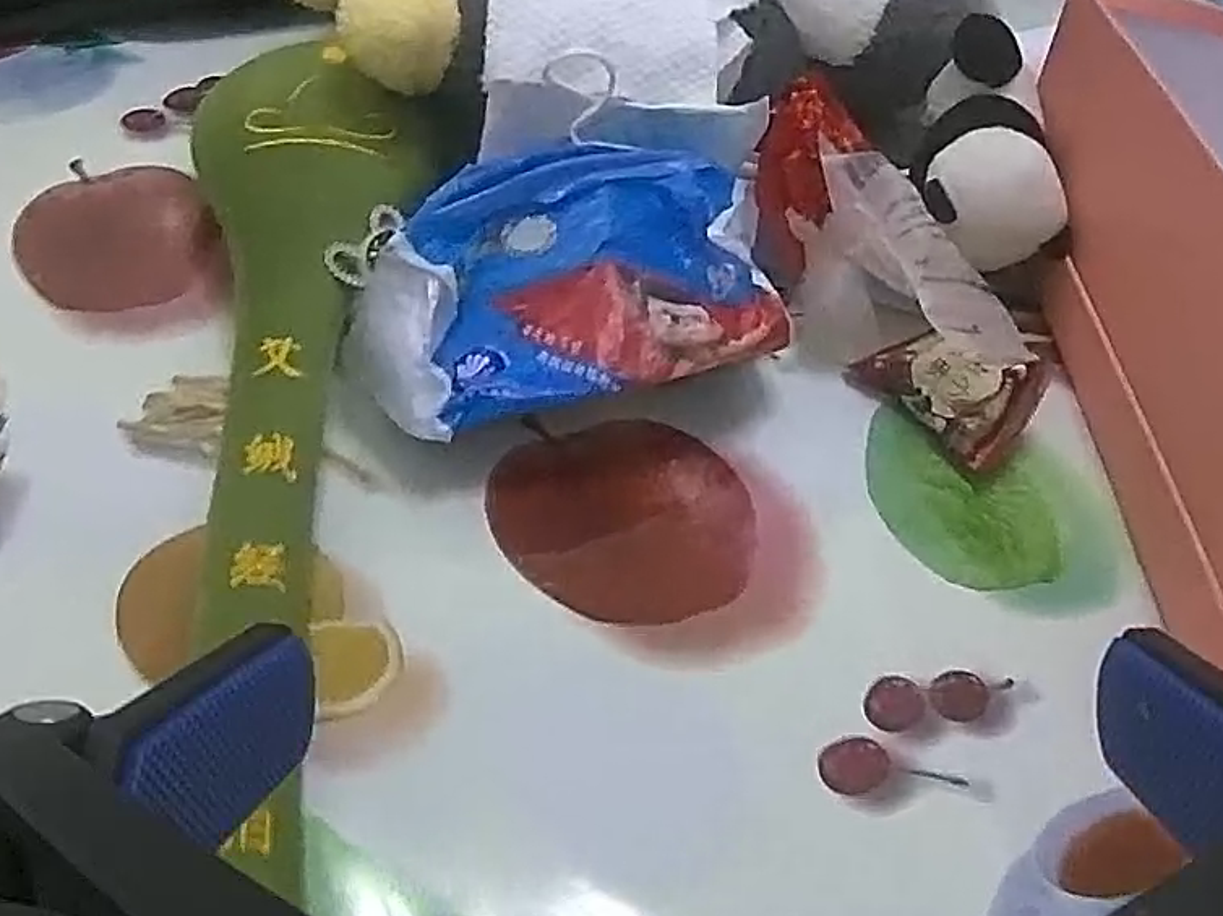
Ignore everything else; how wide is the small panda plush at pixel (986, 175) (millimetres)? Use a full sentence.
The small panda plush at pixel (986, 175) has a width of 56 mm.
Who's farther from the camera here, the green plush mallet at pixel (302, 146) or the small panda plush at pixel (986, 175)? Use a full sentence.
Comparing how far the green plush mallet at pixel (302, 146) and the small panda plush at pixel (986, 175) are from the camera, the farther is the small panda plush.
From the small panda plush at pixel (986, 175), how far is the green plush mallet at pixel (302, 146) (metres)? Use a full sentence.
Taking depth into account, the small panda plush at pixel (986, 175) and the green plush mallet at pixel (302, 146) are 0.265 m apart.
